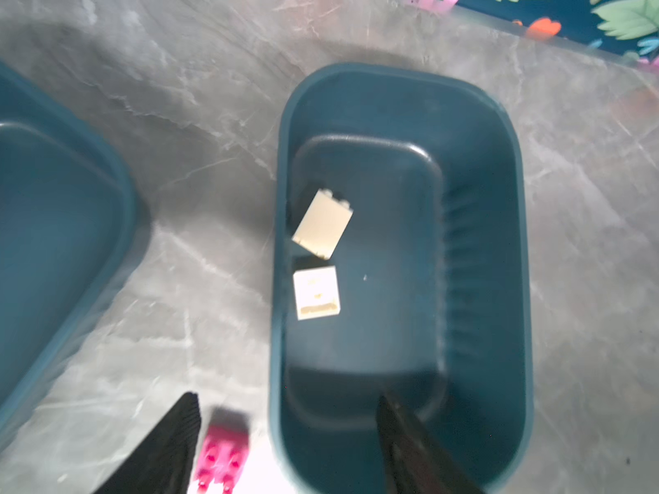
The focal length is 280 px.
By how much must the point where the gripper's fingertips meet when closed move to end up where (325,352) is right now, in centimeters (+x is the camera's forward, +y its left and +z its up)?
(12.3, -0.9, -2.5)

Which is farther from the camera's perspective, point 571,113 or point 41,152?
point 571,113

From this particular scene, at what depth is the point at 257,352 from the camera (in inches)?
8.02

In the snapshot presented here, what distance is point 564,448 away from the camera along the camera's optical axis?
0.891 feet

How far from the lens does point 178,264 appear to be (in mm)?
194

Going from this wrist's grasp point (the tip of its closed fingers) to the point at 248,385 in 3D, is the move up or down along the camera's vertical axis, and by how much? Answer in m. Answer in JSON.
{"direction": "down", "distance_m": 0.045}

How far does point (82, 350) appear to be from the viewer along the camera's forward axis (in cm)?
17.0

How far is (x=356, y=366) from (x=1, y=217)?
272 millimetres

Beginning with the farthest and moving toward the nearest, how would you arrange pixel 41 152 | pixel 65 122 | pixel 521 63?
pixel 521 63, pixel 41 152, pixel 65 122

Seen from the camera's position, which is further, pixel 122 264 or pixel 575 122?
pixel 575 122

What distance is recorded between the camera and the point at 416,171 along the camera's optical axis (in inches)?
9.85

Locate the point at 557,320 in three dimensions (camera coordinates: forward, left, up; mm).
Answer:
(283, -206, -64)

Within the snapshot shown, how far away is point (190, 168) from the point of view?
20.2 cm

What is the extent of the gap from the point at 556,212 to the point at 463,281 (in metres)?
0.143

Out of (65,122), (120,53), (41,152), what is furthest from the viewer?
(120,53)

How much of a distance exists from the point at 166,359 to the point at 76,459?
3.19 inches

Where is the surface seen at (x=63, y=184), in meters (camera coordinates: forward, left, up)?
(0.172, 0.188, 0.042)

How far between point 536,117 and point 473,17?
0.113 m

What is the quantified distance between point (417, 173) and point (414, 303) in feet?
0.340

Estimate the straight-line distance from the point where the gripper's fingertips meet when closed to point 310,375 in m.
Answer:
0.124

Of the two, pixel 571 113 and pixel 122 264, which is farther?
pixel 571 113

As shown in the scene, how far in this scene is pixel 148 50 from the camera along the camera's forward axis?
20.3 centimetres

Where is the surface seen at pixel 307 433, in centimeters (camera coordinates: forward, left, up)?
(19.5, 1.7, -12.4)

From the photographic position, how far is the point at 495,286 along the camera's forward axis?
0.686 feet

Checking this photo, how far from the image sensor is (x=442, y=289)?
9.60 inches

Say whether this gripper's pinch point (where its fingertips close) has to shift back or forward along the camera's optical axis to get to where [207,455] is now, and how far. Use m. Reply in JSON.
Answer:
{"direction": "back", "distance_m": 0.022}

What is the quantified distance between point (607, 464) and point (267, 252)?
0.354 metres
